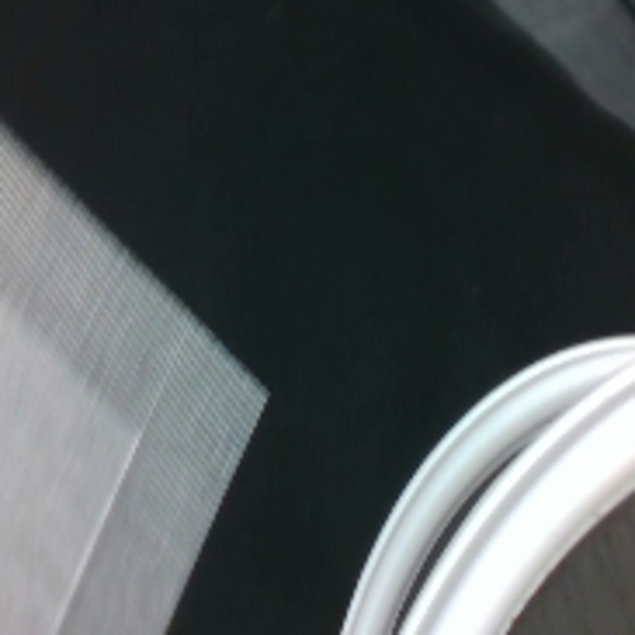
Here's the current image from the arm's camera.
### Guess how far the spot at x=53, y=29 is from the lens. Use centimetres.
Approximately 41.3 cm.

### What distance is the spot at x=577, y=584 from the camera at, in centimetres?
Roughly 21.8 cm.

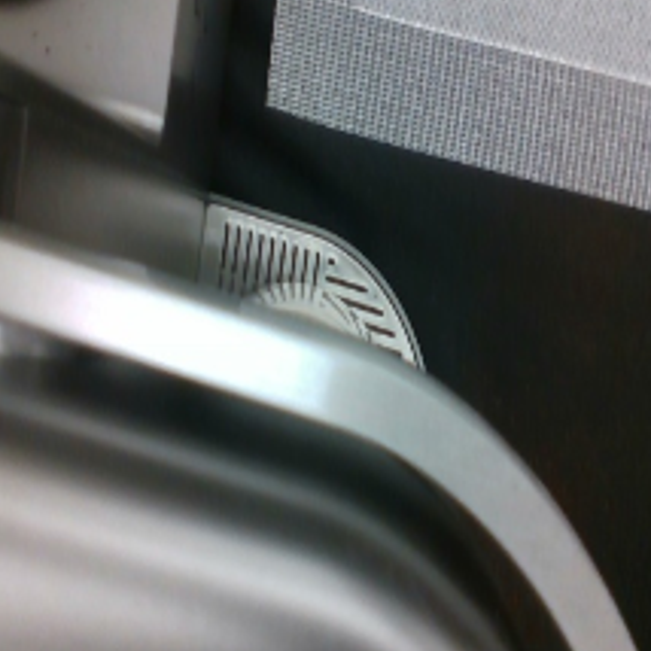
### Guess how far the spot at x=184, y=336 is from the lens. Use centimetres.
Approximately 10.6 cm.

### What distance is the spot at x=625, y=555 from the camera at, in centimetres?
Roughly 39.9 cm.

